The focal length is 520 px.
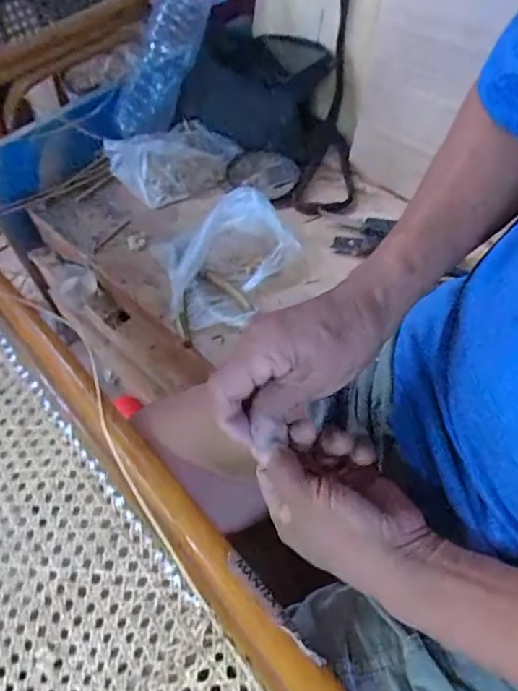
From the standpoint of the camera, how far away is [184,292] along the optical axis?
61.4 cm

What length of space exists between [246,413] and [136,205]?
1.705ft

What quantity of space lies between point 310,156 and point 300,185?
3.60 inches

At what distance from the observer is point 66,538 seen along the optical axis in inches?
15.32

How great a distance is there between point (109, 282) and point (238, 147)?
27.5cm

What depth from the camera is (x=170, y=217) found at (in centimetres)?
73.5

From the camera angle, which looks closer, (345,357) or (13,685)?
(345,357)

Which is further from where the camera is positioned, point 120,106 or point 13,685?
point 120,106

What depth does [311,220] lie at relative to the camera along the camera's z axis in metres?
0.71

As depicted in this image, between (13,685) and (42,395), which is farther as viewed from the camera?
(42,395)

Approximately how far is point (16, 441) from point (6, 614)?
0.440ft

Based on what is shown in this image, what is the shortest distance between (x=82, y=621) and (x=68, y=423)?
0.501ft

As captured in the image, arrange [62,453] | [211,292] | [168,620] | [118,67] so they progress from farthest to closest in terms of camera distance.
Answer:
[118,67] → [211,292] → [62,453] → [168,620]

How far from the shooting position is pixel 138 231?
71.1 centimetres

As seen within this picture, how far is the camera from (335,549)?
0.954 feet

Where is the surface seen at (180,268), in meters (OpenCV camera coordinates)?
(-0.094, -0.092, 0.631)

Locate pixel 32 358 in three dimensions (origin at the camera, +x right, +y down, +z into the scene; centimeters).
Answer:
(-20.2, 1.3, 47.3)

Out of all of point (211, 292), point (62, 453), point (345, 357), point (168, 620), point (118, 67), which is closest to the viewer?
point (345, 357)

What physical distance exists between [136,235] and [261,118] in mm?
250

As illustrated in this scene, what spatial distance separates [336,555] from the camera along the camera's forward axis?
0.29m

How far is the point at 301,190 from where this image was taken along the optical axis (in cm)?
73.4

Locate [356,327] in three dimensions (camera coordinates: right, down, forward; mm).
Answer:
(56, -10, 292)

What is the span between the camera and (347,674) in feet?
1.01
